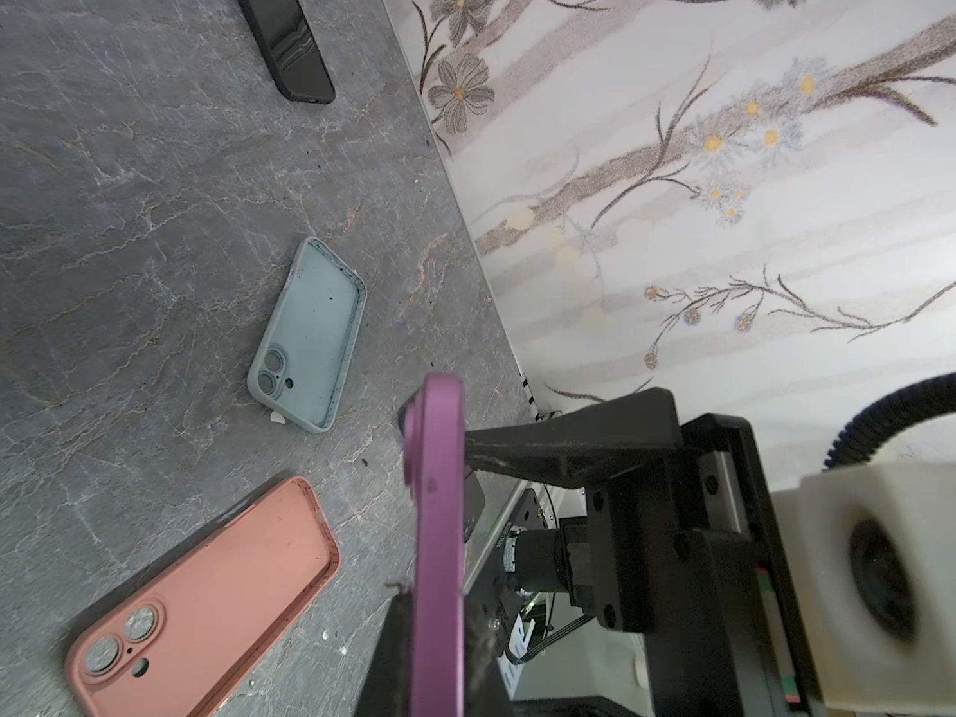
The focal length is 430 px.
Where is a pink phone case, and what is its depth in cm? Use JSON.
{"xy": [231, 595], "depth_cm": 25.5}
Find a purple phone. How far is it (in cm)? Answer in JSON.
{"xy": [436, 408], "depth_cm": 7.5}
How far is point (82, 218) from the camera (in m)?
0.241
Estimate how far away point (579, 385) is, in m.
0.740
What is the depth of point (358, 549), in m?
0.341
